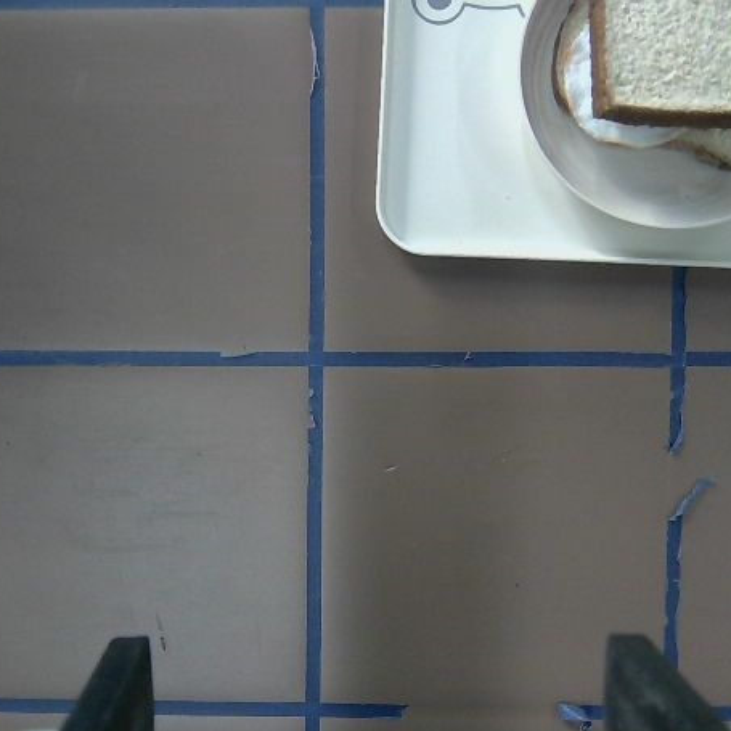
the bread located at (683, 55) distance (gripper tips): 40 centimetres.
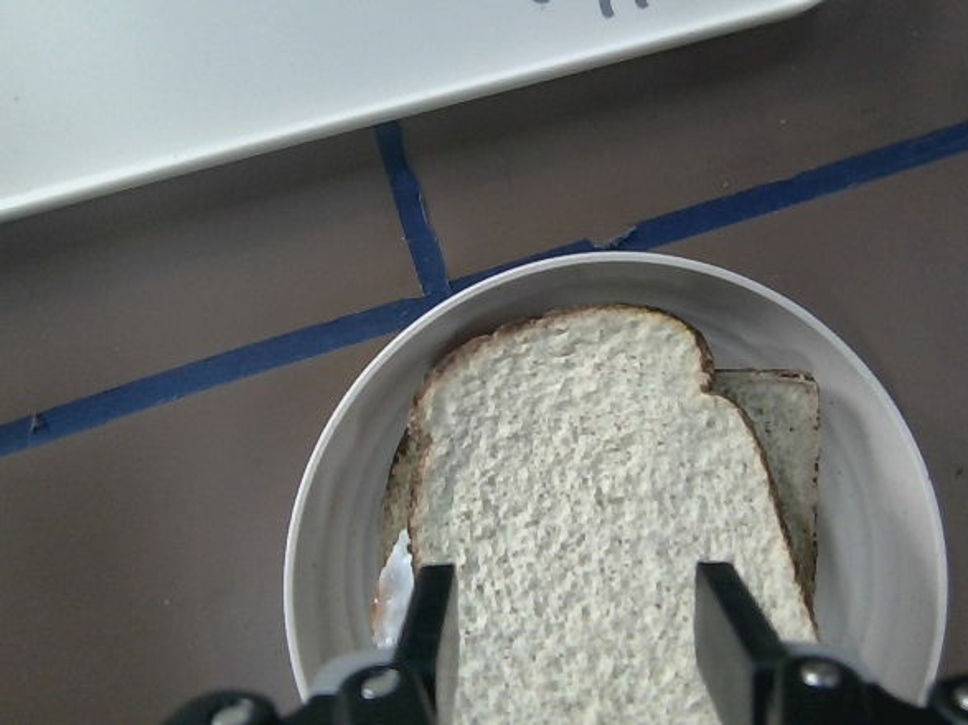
the bread located at (597, 493) distance (gripper tips): 5 centimetres.
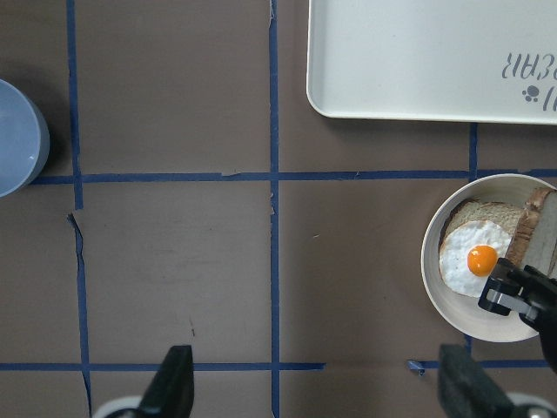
the fried egg located at (474, 252) distance (gripper tips): 38 centimetres.
